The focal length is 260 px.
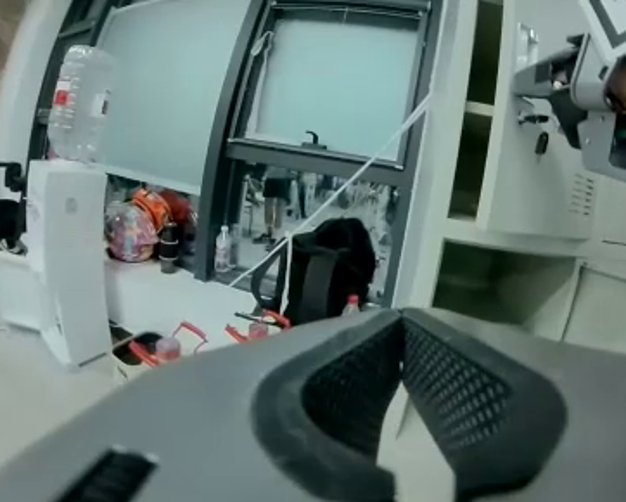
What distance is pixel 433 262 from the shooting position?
368mm

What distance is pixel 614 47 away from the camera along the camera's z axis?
55 mm

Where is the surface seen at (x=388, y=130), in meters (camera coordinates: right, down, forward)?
(0.314, -0.525, 1.026)

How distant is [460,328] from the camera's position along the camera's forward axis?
90 mm

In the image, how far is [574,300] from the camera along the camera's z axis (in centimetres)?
30.4

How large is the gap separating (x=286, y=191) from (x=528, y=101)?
3.898 ft

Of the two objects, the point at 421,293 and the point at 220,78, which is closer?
the point at 421,293

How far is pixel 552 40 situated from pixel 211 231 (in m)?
1.432

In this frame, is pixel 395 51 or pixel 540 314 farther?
pixel 395 51

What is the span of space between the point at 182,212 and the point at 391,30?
148.1cm

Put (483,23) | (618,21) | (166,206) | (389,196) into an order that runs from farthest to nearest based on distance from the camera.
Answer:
(166,206)
(389,196)
(483,23)
(618,21)

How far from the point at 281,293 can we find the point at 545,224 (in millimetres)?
905

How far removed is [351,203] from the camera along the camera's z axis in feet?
4.063

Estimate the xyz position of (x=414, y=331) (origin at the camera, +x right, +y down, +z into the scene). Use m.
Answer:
(0.039, 0.034, 0.102)

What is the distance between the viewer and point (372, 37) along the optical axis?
93.9 centimetres

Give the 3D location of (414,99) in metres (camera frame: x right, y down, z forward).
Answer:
(0.405, -0.637, 0.914)

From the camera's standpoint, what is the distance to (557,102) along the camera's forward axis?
14.0 cm

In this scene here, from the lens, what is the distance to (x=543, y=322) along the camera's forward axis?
1.294 feet

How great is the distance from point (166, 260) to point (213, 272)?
0.253 meters

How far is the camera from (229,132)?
1208 mm

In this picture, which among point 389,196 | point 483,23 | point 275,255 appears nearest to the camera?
point 483,23

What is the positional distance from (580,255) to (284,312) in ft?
2.729

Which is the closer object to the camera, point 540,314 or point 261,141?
point 540,314
